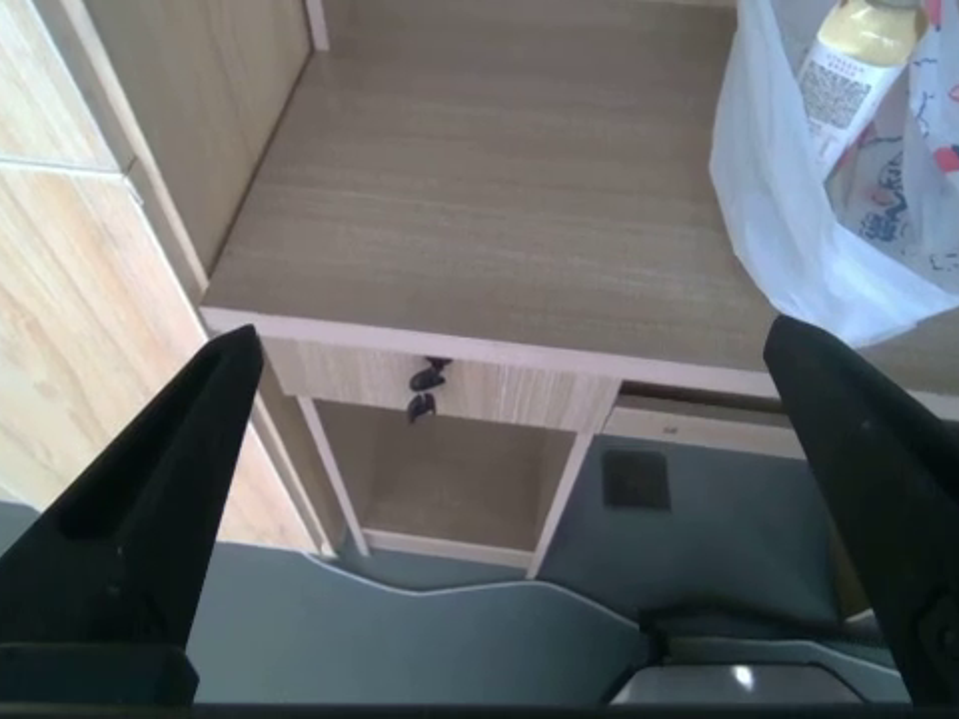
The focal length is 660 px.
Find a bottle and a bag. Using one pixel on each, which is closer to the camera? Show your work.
Bottle: at (852, 76), depth ≈ 46.2 cm
Bag: at (864, 250), depth ≈ 39.2 cm
Comparison: 39.2 < 46.2
Closer to the camera: bag
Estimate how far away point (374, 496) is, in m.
1.026
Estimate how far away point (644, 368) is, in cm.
46.8
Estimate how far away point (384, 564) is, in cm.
110.4
